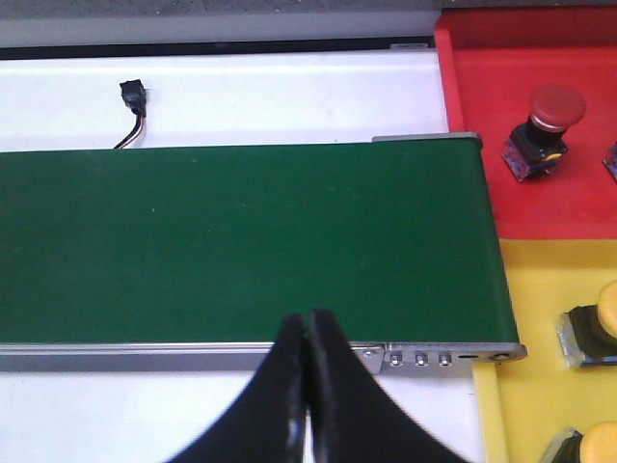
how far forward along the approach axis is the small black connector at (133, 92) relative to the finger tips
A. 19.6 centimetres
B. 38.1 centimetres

B

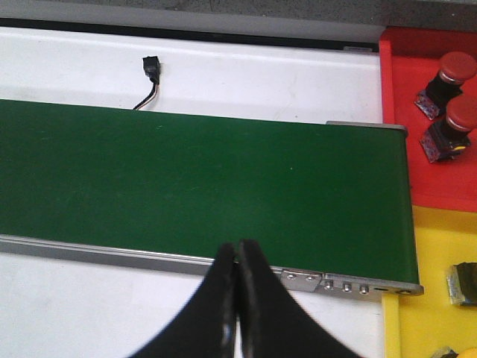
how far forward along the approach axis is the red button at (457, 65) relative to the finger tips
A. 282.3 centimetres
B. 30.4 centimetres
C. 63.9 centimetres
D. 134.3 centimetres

B

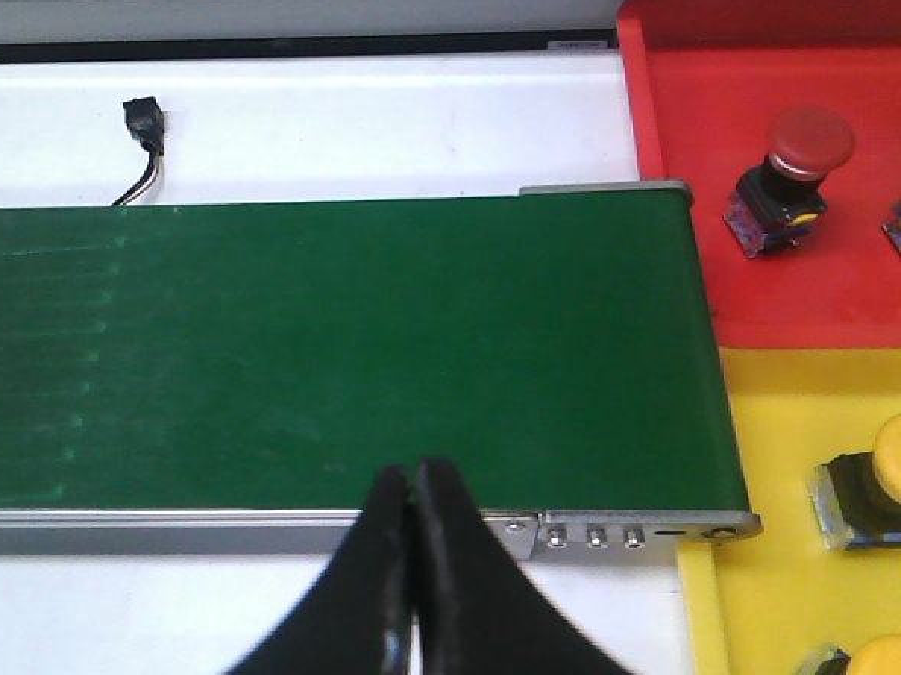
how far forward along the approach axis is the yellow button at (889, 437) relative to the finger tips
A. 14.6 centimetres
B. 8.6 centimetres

A

